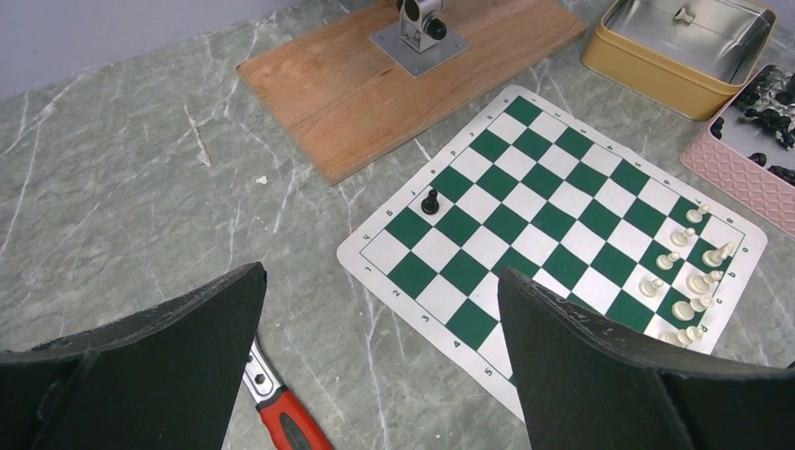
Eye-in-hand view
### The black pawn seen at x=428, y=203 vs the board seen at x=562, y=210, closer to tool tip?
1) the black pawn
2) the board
1) the black pawn

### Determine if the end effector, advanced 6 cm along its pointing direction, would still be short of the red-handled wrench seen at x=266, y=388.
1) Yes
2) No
2) No

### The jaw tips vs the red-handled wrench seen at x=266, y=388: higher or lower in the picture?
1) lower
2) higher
2) higher

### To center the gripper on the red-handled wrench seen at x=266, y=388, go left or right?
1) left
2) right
1) left

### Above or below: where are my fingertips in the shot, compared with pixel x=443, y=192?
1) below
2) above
1) below

